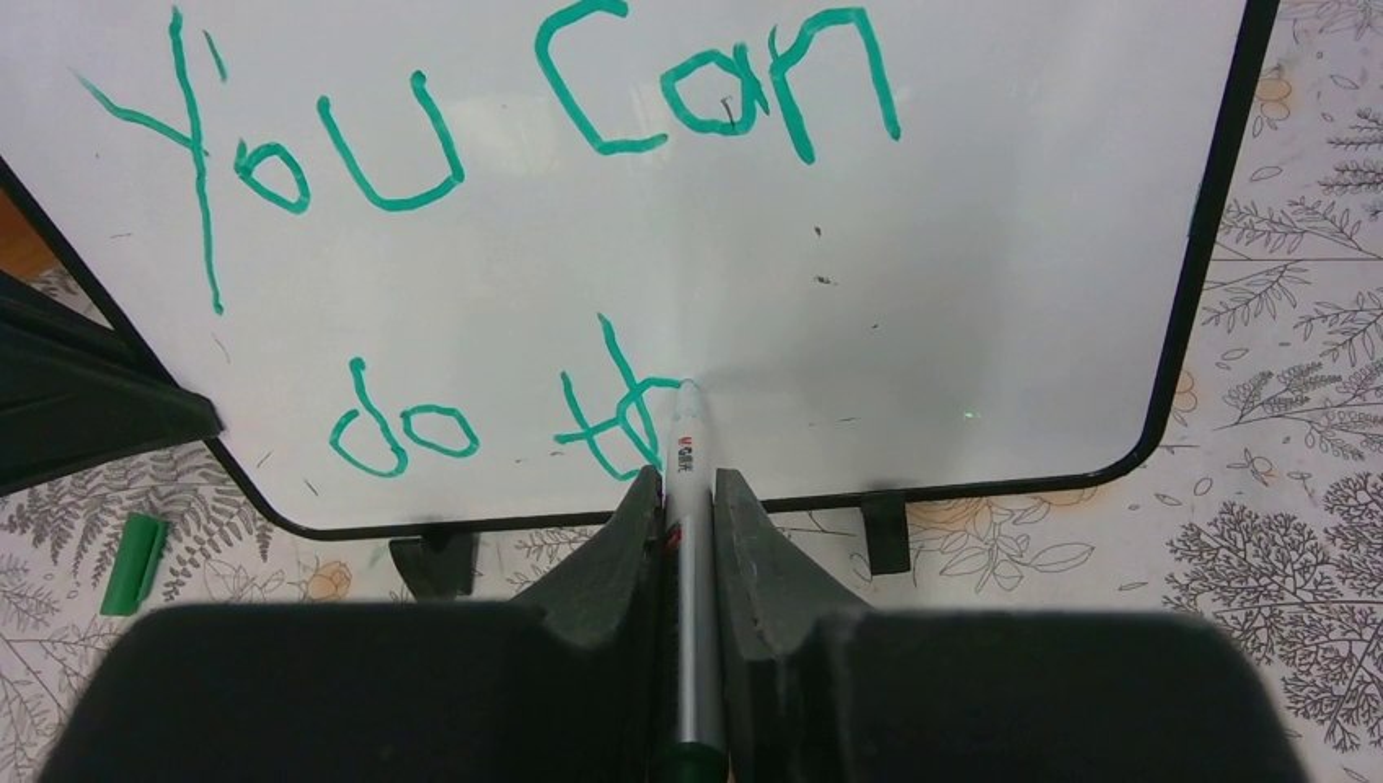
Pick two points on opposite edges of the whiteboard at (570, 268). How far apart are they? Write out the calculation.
Real span: about 29.5 cm
Edge pixels: (82, 268), (1202, 268)
Apparent span = 1202 - 82 = 1120 px
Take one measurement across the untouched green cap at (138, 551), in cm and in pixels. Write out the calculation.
Real span: about 4.0 cm
Edge pixels: (121, 616), (149, 515)
Apparent span = sqrt((149 - 121)^2 + (616 - 515)^2) = 105 px
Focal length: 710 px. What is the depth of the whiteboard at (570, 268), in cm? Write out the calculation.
Distance from the camera = focal length * real span / apparent span = 710 * 29.5 / 1120 = 18.7 cm
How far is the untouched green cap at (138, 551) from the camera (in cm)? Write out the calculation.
Distance from the camera = focal length * real span / apparent span = 710 * 4.0 / 105 = 27.0 cm
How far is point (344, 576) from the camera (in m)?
0.28
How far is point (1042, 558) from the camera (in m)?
0.23
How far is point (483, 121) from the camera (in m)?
0.16
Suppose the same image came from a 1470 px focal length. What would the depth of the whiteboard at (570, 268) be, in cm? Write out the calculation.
Distance from the camera = focal length * real span / apparent span = 1470 * 29.5 / 1120 = 38.7 cm
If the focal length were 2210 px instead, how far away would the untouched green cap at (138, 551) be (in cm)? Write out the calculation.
Distance from the camera = focal length * real span / apparent span = 2210 * 4.0 / 105 = 84.2 cm
